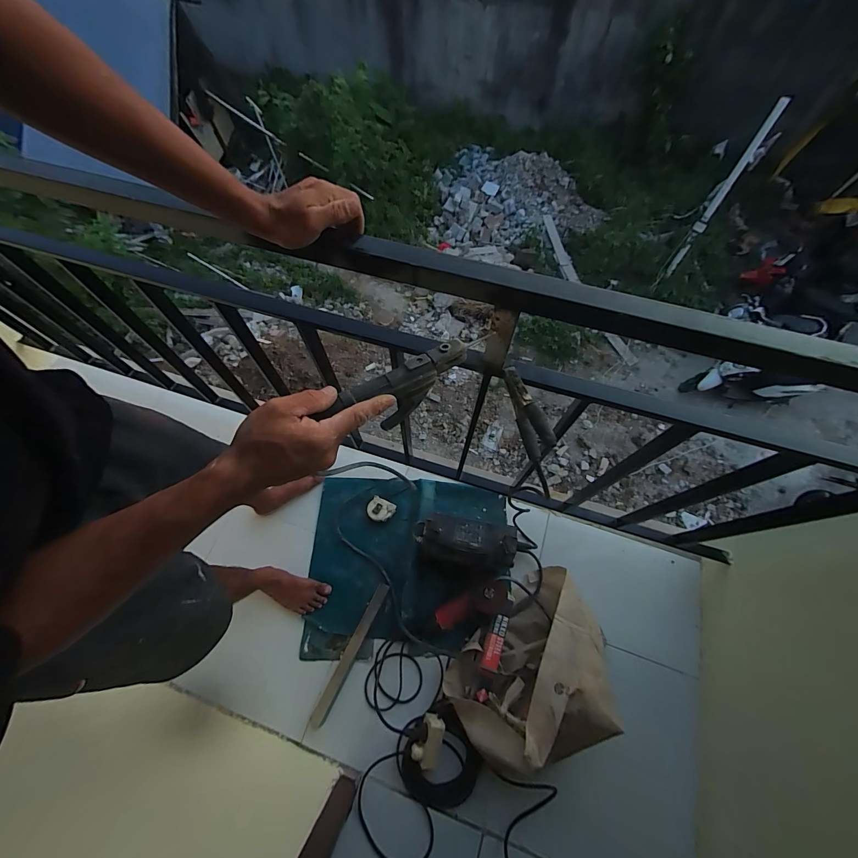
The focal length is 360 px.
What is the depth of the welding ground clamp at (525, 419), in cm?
55.7
